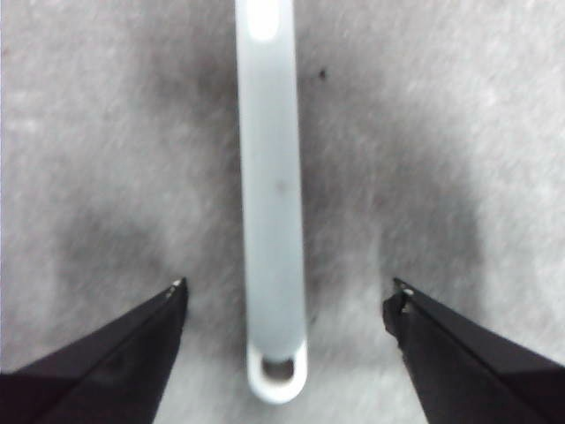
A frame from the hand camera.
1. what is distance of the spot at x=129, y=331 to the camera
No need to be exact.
The picture puts the spot at x=129, y=331 at a depth of 0.10 metres.
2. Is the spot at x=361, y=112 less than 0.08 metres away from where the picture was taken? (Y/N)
N.
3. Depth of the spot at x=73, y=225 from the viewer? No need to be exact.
Relative to the camera, the spot at x=73, y=225 sits at a depth of 0.13 metres.
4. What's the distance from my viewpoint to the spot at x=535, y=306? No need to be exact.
In camera coordinates, the spot at x=535, y=306 has a depth of 0.15 metres.
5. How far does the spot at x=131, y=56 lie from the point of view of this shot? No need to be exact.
The depth of the spot at x=131, y=56 is 0.14 metres.
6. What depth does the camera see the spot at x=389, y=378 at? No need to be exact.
In this image, the depth of the spot at x=389, y=378 is roughly 0.14 metres.
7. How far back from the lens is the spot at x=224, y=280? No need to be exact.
The range from the camera to the spot at x=224, y=280 is 0.14 metres.
